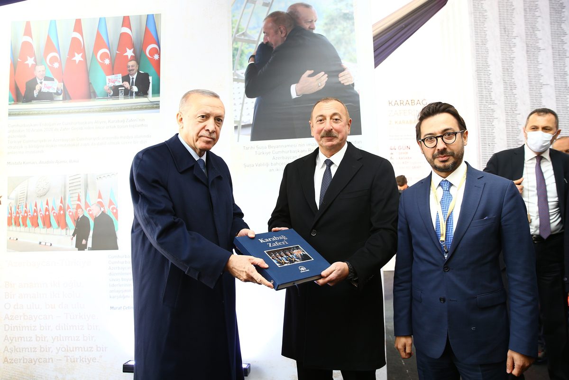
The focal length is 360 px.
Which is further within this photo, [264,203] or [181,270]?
[264,203]

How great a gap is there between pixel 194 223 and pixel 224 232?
0.19 metres

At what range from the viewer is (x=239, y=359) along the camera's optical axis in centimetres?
215

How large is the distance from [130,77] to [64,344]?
110 inches

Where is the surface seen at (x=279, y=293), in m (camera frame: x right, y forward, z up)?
(-0.05, 3.49, -1.00)

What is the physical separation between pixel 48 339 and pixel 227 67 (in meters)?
3.29

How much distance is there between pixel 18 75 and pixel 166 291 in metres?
3.47

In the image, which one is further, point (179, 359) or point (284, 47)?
point (284, 47)

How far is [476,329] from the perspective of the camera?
1682 millimetres

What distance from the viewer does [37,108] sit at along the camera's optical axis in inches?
151

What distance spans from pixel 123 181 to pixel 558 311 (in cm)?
415

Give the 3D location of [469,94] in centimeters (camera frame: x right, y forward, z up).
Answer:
(187, 365, 96)

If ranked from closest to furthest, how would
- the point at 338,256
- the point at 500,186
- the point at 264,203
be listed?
1. the point at 500,186
2. the point at 338,256
3. the point at 264,203

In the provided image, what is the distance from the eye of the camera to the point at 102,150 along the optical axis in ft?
12.3

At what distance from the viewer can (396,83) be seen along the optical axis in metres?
3.70

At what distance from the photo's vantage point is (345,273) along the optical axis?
188 centimetres

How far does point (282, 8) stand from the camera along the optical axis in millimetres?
3648

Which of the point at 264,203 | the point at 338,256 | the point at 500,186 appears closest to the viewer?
the point at 500,186

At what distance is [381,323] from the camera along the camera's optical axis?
2.02 metres

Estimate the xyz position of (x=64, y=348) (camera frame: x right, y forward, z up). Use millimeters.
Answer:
(-2205, 3619, -1591)

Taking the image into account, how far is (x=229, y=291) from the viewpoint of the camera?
2.04m

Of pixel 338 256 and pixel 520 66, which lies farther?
pixel 520 66

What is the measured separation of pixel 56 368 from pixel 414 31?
501 cm
